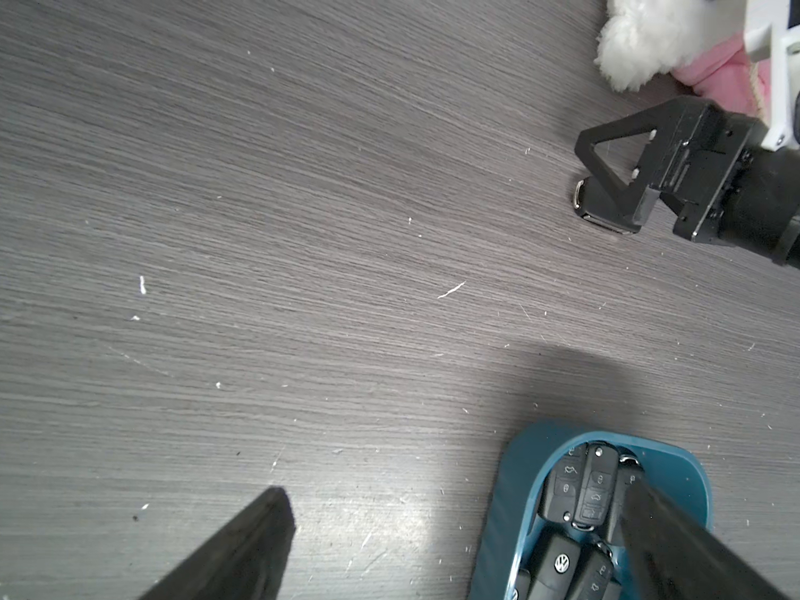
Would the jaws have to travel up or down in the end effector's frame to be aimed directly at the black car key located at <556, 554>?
down
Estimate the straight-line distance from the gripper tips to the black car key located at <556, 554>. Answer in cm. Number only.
23.1
